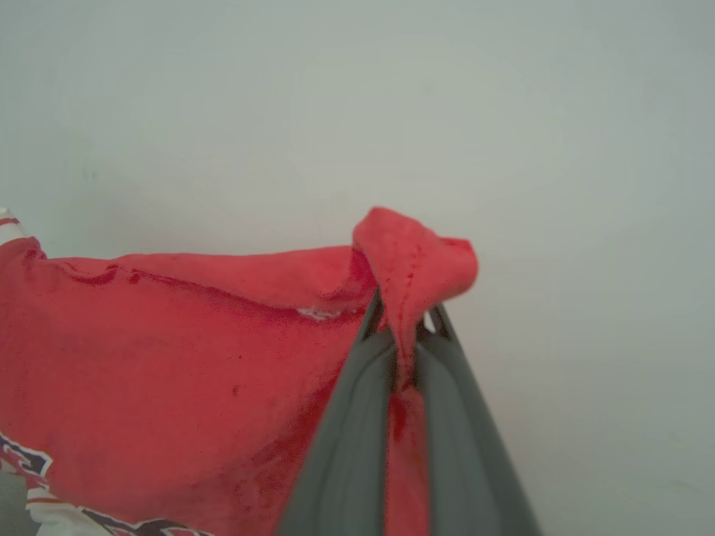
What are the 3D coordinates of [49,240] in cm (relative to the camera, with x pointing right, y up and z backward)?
(-32.0, 2.9, -40.5)

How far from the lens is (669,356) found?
0.227 m

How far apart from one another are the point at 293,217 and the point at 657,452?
13.73 inches

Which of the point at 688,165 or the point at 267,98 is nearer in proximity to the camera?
the point at 688,165

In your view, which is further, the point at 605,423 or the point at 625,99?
the point at 605,423

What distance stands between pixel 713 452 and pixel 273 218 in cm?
39.3

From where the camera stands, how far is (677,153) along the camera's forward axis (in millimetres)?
180

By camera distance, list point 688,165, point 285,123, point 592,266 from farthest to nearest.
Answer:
1. point 285,123
2. point 592,266
3. point 688,165

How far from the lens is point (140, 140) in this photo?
0.996 ft

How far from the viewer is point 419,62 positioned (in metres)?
0.238

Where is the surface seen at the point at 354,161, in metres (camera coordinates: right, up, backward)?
(-0.001, 0.073, -0.248)

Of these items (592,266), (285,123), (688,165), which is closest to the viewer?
(688,165)

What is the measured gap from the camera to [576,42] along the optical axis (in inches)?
9.23

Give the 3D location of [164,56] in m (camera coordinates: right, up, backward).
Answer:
(-0.136, 0.150, -0.267)

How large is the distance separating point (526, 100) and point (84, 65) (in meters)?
0.328

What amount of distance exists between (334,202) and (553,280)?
163 millimetres

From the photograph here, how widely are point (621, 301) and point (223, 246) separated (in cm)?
31.0

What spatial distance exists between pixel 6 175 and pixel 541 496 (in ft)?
2.008

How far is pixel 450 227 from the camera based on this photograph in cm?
24.4

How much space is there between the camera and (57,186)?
361 millimetres

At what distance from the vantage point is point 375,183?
250mm

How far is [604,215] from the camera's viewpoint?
0.206 meters
